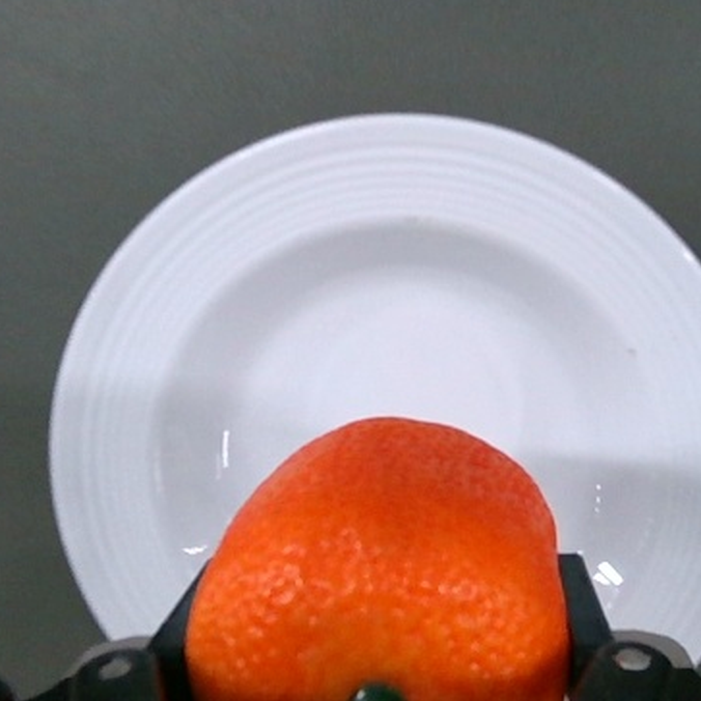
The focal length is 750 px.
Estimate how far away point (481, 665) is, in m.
0.11
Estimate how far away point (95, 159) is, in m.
0.25
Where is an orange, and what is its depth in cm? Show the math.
Pixel: (375, 640)
Edges: (194, 605), (562, 605)
Size in pixels = 562 - 194 = 368 px
Actual size ≈ 5.8 cm
Depth = focal length * actual size / size in pixels = 750 * 5.8 / 368 = 11.8 cm
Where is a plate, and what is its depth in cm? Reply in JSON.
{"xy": [427, 267], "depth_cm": 24.2}
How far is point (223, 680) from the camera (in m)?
0.11
